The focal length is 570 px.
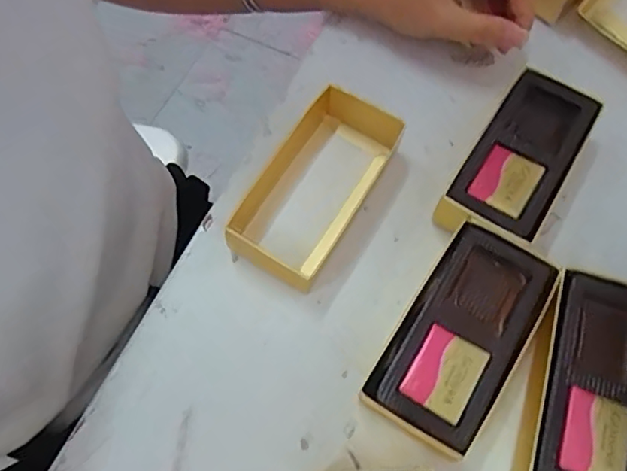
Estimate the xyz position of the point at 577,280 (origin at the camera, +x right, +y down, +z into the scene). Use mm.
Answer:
(138, 24, 302)

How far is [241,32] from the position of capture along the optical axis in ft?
4.424

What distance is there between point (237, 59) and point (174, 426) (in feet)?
3.840

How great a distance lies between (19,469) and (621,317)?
387mm

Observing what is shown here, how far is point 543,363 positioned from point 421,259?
0.088 meters

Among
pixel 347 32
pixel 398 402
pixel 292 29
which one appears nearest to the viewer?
pixel 398 402

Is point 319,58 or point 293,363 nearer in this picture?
point 293,363

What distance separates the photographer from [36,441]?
387 millimetres

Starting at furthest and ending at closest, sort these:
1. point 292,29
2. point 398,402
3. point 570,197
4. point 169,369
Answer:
point 292,29, point 570,197, point 169,369, point 398,402

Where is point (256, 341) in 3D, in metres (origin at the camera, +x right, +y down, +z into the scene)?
(-0.031, 0.058, 0.315)

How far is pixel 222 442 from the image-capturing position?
29.7 centimetres

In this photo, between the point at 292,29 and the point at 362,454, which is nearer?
the point at 362,454

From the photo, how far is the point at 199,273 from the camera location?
1.086 ft

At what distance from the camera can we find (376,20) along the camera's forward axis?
39.8 cm

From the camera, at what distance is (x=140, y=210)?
0.402m

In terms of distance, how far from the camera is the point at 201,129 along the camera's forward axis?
125.5 cm

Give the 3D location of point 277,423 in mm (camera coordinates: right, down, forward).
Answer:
(-19, 98, 300)

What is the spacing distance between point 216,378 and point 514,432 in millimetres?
157

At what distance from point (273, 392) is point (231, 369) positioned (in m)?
0.025

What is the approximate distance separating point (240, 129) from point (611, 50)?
3.033 ft

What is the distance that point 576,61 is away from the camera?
1.347 feet

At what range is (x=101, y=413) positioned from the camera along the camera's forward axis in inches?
11.82

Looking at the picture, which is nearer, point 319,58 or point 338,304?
point 338,304
